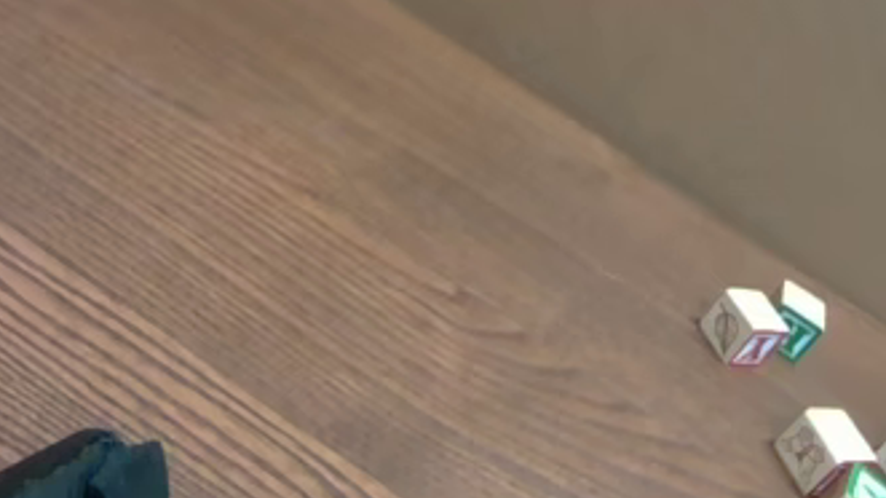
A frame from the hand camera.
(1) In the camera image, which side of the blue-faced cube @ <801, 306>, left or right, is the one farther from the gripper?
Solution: Right
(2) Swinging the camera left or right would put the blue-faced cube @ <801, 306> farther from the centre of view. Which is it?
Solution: Left
